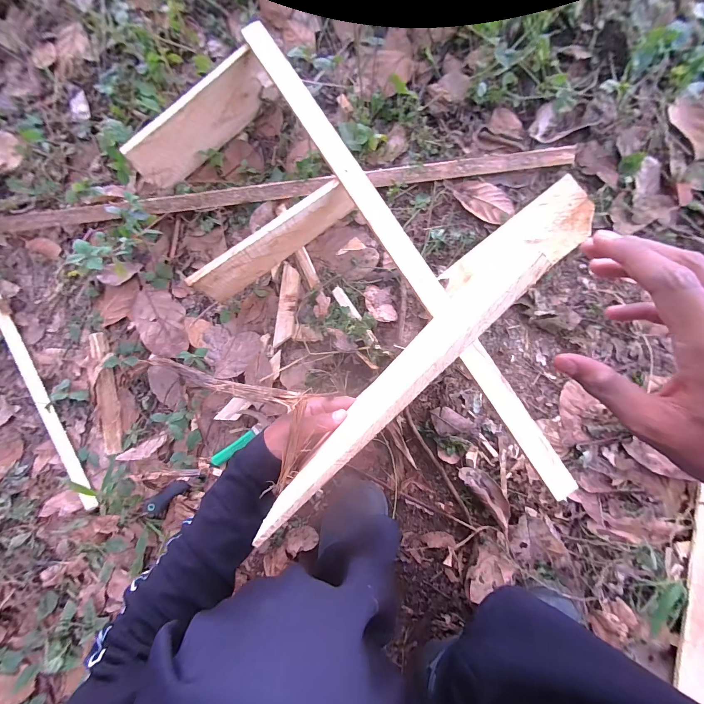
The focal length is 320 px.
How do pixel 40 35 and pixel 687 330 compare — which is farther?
pixel 40 35

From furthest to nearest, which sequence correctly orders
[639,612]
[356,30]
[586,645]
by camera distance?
[356,30], [639,612], [586,645]

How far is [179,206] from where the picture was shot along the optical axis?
61.3cm

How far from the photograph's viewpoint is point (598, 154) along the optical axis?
1.896 feet

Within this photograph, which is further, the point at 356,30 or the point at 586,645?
the point at 356,30

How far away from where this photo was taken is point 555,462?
409mm

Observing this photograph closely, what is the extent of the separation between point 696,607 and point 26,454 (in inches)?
44.74

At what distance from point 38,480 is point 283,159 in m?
0.758

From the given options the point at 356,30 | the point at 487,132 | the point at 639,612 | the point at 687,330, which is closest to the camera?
the point at 687,330

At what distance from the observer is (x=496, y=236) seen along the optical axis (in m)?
0.568

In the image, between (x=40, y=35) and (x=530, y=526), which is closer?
(x=530, y=526)

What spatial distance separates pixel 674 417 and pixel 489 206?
1.665 ft

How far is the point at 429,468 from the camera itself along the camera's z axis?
56.0 centimetres

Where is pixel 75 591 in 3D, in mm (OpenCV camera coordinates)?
(-480, 416, 556)

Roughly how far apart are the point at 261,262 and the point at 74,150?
0.534 meters

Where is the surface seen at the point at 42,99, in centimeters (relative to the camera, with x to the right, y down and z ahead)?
(-69.8, -56.8, 72.2)

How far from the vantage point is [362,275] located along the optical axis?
0.593 m

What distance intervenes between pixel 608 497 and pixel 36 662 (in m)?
0.960

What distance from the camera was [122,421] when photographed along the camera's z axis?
597 millimetres

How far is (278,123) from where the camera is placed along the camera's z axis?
25.71 inches

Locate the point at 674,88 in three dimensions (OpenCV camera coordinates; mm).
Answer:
(572, -468, 568)

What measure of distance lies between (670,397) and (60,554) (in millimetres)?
852

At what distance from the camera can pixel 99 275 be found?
0.618m
